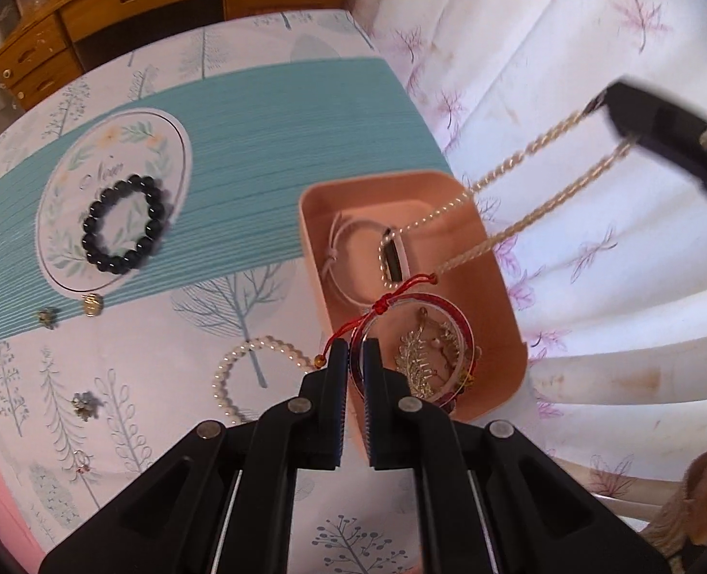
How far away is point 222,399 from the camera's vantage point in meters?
0.19

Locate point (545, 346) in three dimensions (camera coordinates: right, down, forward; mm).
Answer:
(250, 82, 323)

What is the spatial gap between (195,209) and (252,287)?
82 millimetres

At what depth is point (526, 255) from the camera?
0.39 m

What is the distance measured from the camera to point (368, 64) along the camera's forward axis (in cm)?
27.8

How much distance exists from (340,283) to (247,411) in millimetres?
116

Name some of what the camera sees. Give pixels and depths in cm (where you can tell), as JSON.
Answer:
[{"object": "black bead bracelet", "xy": [123, 224]}, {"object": "white curtain", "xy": [582, 325], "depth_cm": 25.6}, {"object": "round white coaster", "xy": [65, 180]}, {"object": "white cord bracelet", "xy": [345, 233]}, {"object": "teal mat", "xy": [268, 132], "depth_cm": 23.5}, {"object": "pearl necklace", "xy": [524, 155]}]

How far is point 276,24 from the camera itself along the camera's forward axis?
0.27 m

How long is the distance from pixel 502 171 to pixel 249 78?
0.31 meters

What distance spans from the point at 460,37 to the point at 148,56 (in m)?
0.44

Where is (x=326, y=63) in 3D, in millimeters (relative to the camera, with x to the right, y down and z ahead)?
(-32, -254, 267)

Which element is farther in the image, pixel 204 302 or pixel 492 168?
pixel 492 168

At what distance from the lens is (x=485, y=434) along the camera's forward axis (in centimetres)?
6.8

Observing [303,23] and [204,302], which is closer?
[204,302]

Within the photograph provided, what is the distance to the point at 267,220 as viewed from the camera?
0.22 m

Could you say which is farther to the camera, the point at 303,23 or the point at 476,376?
the point at 303,23

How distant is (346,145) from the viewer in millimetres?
246

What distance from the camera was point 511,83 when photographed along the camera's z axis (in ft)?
0.77
